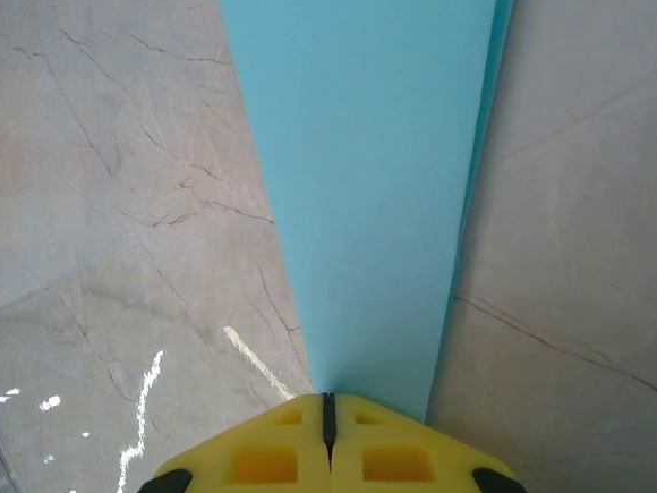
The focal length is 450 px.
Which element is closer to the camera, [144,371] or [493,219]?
[493,219]

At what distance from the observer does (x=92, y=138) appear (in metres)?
0.146

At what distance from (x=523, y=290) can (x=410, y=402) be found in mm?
30

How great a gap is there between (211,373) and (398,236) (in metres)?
0.072

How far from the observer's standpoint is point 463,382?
77 mm

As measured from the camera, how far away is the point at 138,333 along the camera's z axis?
0.472ft

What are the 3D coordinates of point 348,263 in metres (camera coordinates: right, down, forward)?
(0.004, 0.003, 0.087)

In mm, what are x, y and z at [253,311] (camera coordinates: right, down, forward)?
(-18, 16, 108)

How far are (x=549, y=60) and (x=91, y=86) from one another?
136 millimetres

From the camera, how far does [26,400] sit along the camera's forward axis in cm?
22.1

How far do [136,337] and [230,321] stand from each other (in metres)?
0.050

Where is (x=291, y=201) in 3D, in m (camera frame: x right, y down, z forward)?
(-0.008, -0.010, 0.095)

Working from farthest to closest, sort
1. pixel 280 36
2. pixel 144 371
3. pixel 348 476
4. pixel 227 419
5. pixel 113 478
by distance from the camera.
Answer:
pixel 113 478, pixel 144 371, pixel 227 419, pixel 280 36, pixel 348 476

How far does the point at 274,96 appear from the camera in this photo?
9.4 centimetres

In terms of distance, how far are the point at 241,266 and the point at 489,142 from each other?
0.064 meters

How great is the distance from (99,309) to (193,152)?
0.264 feet

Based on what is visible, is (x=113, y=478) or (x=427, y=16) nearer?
(x=427, y=16)

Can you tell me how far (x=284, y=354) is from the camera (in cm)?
10.4

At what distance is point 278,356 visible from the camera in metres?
0.105

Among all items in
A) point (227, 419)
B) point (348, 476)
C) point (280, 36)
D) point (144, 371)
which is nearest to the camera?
point (348, 476)

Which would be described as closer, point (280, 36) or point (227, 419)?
point (280, 36)

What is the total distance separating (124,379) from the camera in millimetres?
154

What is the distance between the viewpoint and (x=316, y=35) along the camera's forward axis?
0.085m
